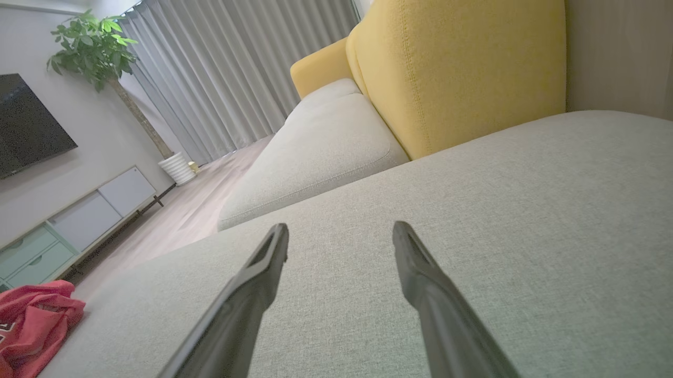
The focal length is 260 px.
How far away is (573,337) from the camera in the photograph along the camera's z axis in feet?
0.512

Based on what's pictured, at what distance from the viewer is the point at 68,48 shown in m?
2.427

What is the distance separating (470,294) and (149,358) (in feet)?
1.135

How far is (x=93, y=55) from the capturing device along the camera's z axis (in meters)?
2.529

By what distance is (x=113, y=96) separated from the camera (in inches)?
118.00

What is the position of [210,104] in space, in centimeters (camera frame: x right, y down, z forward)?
(-180.3, -151.1, 364.7)

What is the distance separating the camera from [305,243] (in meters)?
0.342

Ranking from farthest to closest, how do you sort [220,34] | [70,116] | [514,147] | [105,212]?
[220,34] > [70,116] > [105,212] > [514,147]

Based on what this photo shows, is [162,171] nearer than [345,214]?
No

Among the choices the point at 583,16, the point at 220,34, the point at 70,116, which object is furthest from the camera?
the point at 220,34

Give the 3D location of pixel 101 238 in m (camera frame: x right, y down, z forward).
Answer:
(-1.942, 0.231, 2.072)

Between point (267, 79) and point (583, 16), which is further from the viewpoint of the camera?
point (267, 79)

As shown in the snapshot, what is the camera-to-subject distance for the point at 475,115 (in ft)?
1.646

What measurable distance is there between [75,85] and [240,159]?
5.986 feet

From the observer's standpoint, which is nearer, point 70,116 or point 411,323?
point 411,323

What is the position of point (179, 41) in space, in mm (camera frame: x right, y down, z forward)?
(-2040, -2183, 3257)

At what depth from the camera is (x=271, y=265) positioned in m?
0.086

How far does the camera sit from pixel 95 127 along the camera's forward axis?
267.7 cm

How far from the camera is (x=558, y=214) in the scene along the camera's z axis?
0.752 feet

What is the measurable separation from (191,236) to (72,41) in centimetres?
272.3

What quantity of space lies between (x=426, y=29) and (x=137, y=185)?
2.982 m

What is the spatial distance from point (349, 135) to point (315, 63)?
7.295 feet

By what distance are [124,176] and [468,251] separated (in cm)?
309.5
